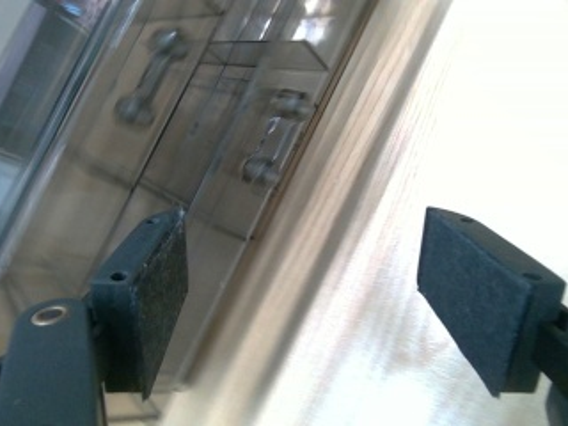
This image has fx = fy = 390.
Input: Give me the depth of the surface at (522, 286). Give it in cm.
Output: 6.9 cm.
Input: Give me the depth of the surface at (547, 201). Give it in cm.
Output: 13.3 cm.
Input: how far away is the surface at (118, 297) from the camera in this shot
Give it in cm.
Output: 6.6 cm.
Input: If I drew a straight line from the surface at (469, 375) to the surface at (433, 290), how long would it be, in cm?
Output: 5.0 cm.
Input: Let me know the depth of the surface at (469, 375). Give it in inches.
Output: 5.0 in.
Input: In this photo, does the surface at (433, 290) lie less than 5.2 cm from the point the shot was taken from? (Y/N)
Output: N.
